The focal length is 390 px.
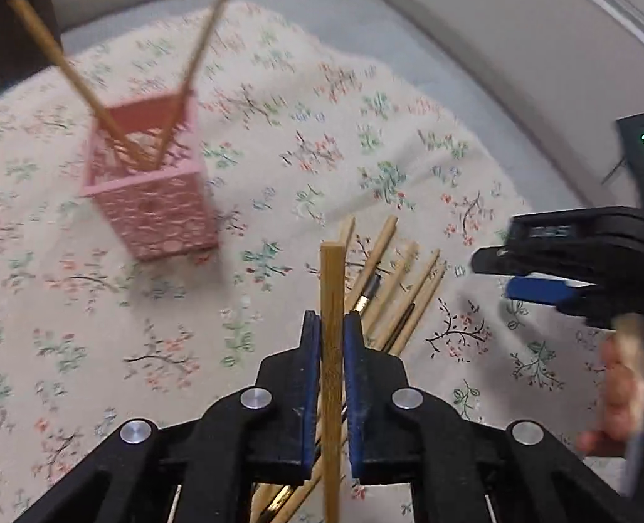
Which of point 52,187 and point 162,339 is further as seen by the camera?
point 52,187

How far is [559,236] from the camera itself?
0.525 feet

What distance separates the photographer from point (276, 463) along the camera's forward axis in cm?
6.4

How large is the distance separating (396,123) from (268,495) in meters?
0.350

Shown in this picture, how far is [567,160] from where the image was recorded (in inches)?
27.48

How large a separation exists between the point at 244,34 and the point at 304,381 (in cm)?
46.2

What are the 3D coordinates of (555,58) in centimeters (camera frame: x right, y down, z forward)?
(47.3, -40.2, 59.5)

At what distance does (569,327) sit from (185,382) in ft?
1.025

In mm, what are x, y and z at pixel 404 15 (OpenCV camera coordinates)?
(246, -735, 972)

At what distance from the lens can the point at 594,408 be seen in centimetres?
25.2

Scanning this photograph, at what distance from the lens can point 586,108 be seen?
58.5cm

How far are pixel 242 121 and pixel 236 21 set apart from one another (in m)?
0.197

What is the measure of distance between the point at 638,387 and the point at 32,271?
41.6cm

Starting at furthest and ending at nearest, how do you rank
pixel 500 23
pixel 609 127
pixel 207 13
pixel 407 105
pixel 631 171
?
1. pixel 500 23
2. pixel 609 127
3. pixel 207 13
4. pixel 407 105
5. pixel 631 171

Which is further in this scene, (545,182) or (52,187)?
(545,182)

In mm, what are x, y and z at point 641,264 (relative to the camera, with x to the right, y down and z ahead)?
(137, 5, 124)

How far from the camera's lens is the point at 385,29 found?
3.076ft

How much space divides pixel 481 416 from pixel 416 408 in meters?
0.219

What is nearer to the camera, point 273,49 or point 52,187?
point 52,187

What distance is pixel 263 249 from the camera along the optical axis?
29.7 cm

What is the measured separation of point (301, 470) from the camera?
0.064 meters

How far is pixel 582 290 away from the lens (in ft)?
0.688

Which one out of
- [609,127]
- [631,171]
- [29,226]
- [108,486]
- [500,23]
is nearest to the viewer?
[108,486]
